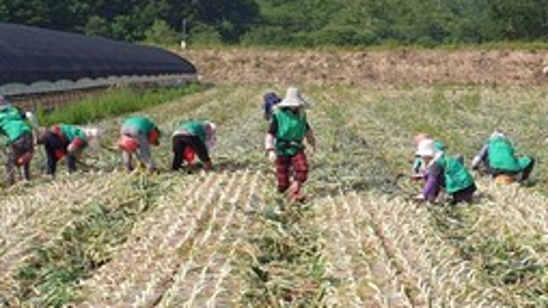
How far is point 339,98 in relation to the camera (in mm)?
33668

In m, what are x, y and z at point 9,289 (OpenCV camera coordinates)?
(-1.99, 1.03, 6.51)

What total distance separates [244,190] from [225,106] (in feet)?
58.7

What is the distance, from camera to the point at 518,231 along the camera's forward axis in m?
8.05

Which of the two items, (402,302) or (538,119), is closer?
(402,302)

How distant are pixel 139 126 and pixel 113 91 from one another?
63.1ft

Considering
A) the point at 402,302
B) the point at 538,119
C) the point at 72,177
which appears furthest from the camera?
the point at 538,119

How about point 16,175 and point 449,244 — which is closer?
point 449,244

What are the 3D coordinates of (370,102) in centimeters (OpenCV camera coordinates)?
(357, -191, 3068)

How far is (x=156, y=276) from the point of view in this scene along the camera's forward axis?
22.0 ft

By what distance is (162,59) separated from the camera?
4232 cm

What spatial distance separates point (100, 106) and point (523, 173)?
14.7 m

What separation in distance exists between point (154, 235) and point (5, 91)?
15033 millimetres

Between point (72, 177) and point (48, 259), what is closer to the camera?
point (48, 259)

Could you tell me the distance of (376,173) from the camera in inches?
492

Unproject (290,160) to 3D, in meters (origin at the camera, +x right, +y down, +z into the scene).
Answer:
(0.21, 0.08, 10.15)

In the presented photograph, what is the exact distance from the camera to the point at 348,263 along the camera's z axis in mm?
6893

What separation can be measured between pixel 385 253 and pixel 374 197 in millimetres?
2969

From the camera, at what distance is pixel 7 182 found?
11998mm

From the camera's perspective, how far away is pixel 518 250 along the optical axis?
24.1 feet

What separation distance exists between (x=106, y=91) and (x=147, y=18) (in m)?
46.5

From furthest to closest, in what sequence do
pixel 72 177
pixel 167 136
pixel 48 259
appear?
pixel 167 136, pixel 72 177, pixel 48 259

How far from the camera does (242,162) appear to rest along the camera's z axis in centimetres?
1352
